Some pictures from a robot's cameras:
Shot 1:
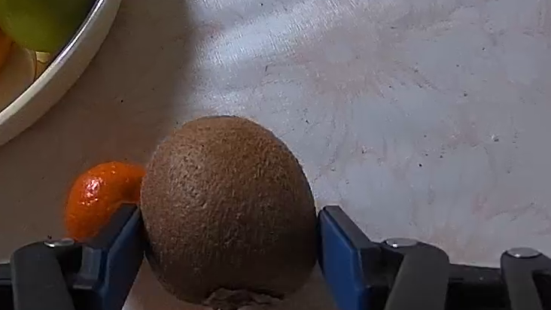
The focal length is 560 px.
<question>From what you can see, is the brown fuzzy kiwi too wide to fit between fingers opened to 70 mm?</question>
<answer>no</answer>
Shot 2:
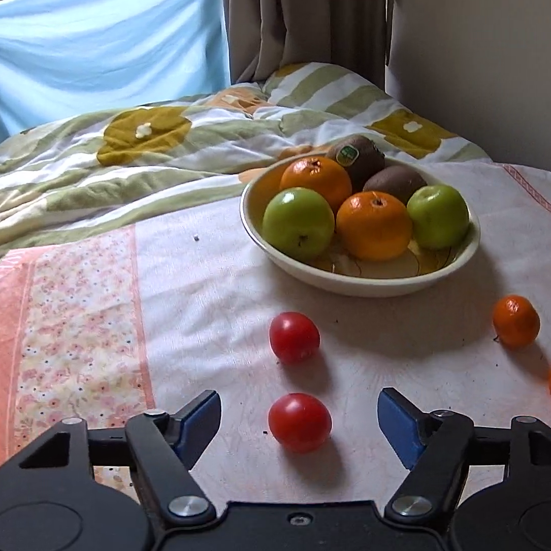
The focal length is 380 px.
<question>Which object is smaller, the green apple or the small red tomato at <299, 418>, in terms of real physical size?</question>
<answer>the small red tomato</answer>
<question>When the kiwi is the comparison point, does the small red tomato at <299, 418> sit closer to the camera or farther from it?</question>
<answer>closer</answer>
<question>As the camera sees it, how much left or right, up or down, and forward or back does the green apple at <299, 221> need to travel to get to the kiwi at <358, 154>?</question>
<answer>53 mm right, 81 mm up, 65 mm forward</answer>
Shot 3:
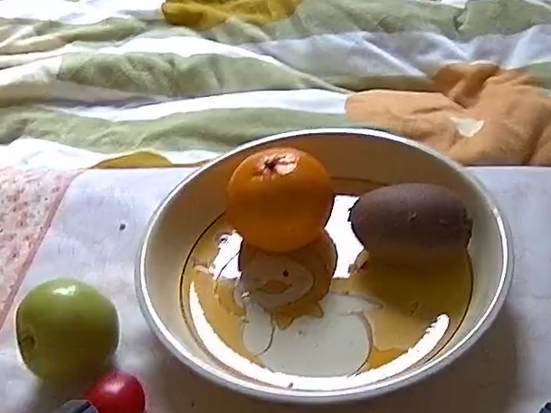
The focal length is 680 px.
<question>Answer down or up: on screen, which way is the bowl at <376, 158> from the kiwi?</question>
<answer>up</answer>
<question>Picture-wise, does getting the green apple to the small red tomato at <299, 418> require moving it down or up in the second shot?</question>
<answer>down</answer>
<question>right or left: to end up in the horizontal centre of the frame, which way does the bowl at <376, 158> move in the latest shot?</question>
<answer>left</answer>
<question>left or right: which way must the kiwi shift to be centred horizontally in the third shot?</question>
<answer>left</answer>
